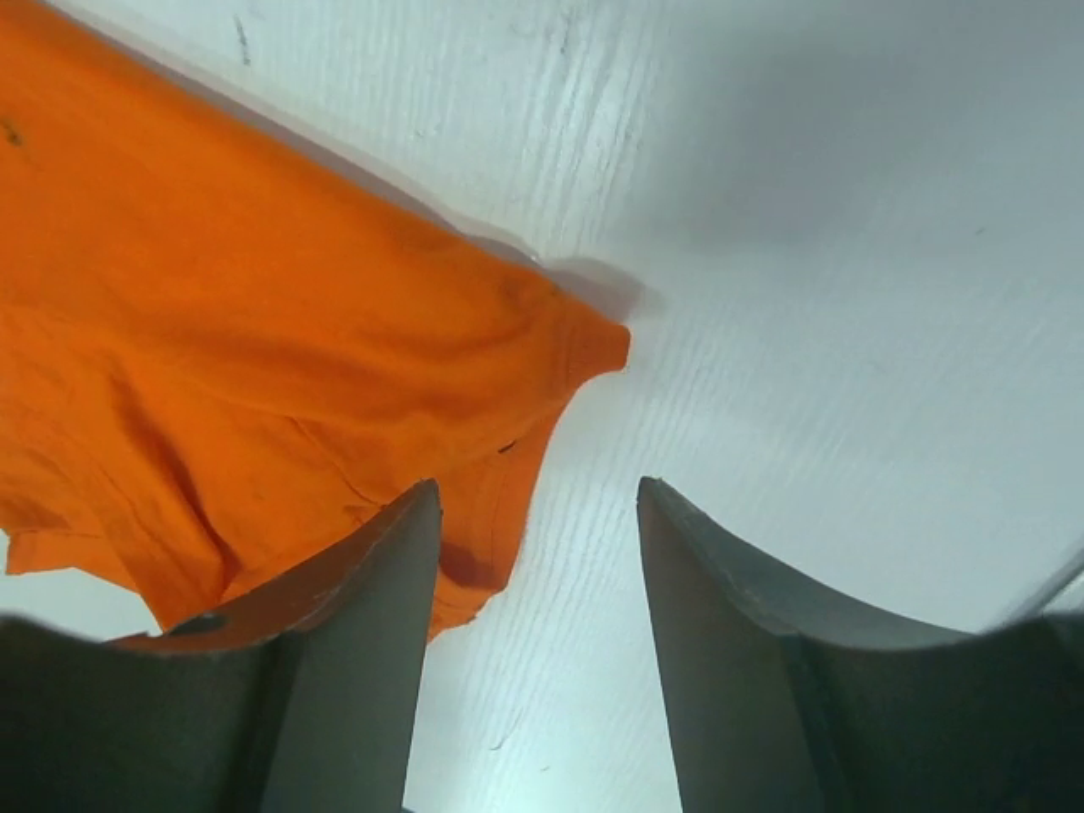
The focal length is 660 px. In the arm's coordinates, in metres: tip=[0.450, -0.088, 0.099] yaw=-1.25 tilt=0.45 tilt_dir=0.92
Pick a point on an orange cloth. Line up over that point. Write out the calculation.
Orange cloth: pixel (249, 348)
Where the gripper would land: (596, 370)
Offset right in the picture ~ -0.137 m
Offset up in the picture ~ -0.012 m (as if seen from straight overhead; perspective puts the point's pixel above the landing spot)
Picture right, in the arm's axes = (cos(yaw), sin(yaw)) = (cos(-1.25), sin(-1.25)) = (0.315, -0.949)
Picture up, in the arm's axes = (-sin(yaw), cos(yaw)) = (0.949, 0.315)
Move = offset right * picture right + offset up * picture up = -0.137 * (0.315, -0.949) + (-0.012) * (0.949, 0.315) = (-0.055, 0.126) m
Target = tip + move = (0.450, -0.088) + (-0.055, 0.126) = (0.395, 0.038) m
Distance to move = sqrt((-0.055)**2 + 0.126**2) = 0.137 m
Lined up before moving (within 0.02 m)? 0.137 >= 0.02, so no
